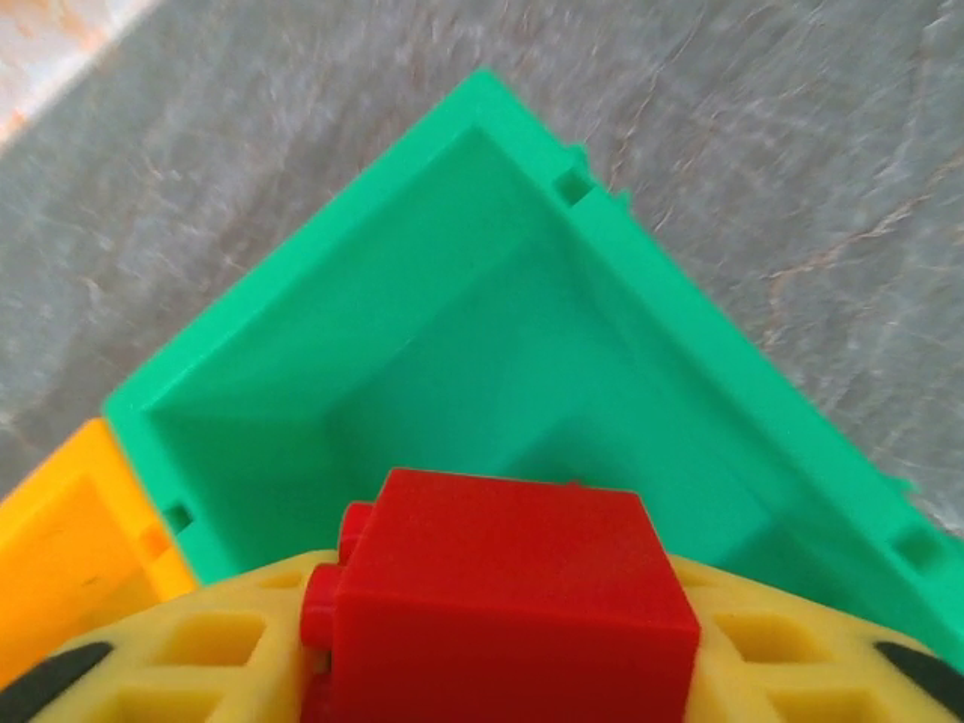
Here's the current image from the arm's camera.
Input: To keep a napkin apart from the green bin @ (708,362), which side of the photo, left or right, should it be placed on?
Output: left
Input: Looking at this photo's reflection in a mirror, which side of the picture is the green bin @ (708,362) on, right or left?
Output: left
